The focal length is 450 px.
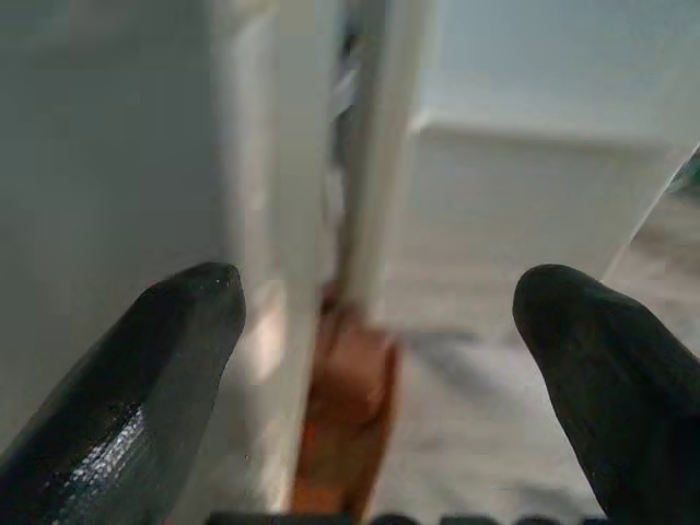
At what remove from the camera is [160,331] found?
0.225 feet

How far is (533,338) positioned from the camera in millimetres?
97

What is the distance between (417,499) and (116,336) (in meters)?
0.892

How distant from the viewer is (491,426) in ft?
3.062

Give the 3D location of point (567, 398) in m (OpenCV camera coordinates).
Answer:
(0.040, 0.025, 0.083)

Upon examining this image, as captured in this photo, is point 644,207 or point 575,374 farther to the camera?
point 644,207

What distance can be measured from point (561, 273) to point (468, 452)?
90.4 cm

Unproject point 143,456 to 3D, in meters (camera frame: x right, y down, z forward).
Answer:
(-0.028, 0.026, 0.061)

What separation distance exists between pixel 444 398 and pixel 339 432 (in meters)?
0.246

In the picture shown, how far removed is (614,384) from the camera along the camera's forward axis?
69mm

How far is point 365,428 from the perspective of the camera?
2.841 ft

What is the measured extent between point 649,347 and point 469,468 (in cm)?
91.4

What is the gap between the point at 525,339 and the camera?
0.335 feet

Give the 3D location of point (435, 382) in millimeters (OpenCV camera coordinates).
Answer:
(187, 265, 995)

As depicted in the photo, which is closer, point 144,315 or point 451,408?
point 144,315

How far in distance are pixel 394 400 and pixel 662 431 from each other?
840 millimetres

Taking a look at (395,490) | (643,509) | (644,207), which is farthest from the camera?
(395,490)

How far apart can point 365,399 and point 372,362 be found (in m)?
0.069

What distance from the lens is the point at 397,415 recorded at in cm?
93.2

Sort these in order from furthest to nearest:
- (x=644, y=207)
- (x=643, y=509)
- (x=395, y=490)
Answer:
1. (x=395, y=490)
2. (x=644, y=207)
3. (x=643, y=509)

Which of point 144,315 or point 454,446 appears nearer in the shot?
point 144,315

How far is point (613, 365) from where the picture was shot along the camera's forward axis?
0.069 m

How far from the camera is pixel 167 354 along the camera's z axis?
2.59 inches
